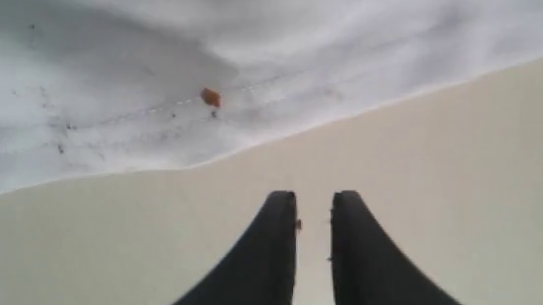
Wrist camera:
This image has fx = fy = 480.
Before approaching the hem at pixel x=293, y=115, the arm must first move 0.6cm to the left and 0.4cm up.
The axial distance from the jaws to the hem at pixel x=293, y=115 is 5.4cm.
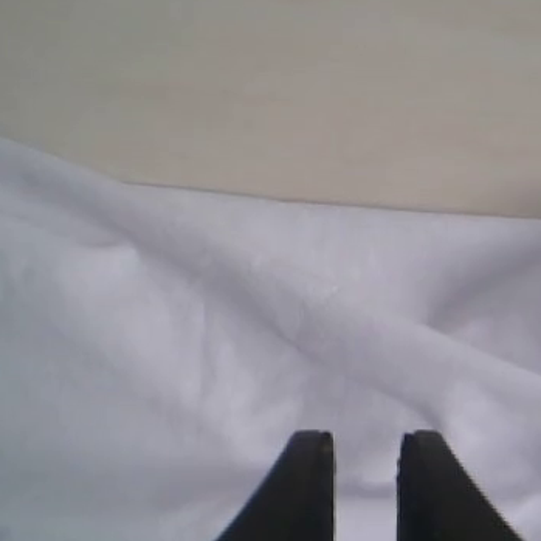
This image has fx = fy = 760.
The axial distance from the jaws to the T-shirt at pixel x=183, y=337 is 14.8cm.
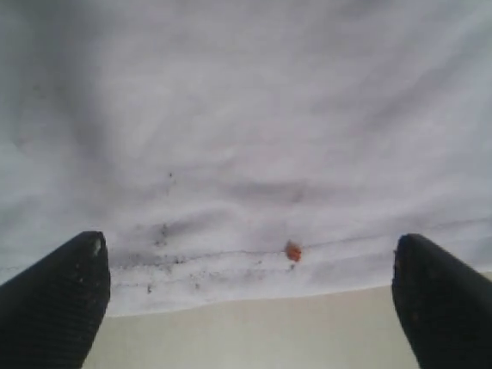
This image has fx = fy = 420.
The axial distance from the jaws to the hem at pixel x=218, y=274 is 2.7cm.
